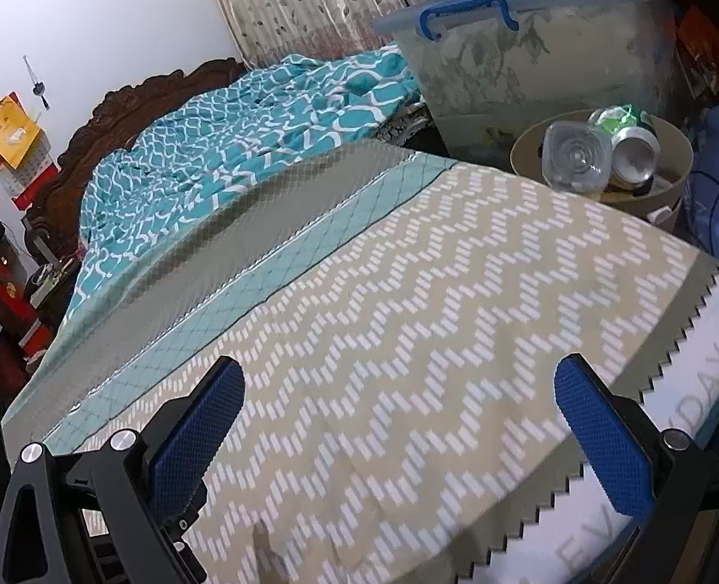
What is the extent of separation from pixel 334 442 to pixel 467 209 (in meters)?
0.232

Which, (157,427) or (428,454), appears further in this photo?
(428,454)

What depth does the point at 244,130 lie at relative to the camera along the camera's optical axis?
52.27 inches

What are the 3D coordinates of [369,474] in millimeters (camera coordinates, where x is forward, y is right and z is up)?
(199, 4, -103)

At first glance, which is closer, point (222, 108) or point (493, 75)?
point (493, 75)

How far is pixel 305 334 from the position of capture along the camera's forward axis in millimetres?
309

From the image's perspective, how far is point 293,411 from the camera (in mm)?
254

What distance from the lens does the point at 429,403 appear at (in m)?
0.216

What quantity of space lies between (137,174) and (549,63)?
6.378ft

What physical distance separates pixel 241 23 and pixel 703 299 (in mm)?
2678

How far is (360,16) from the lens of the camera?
1334 mm

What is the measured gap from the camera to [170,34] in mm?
1841

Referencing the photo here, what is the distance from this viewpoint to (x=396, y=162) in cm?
48.4

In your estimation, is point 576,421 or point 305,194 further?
point 305,194

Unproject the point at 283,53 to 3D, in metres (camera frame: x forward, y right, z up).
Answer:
(1.873, -0.481, 1.368)

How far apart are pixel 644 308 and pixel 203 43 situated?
2.746 m

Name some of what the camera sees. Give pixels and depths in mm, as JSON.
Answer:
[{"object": "bin", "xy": [671, 195], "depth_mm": 259}, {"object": "bottle", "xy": [576, 159], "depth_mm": 267}, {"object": "can", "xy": [637, 158], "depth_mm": 283}]

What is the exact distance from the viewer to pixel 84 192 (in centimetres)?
181.0
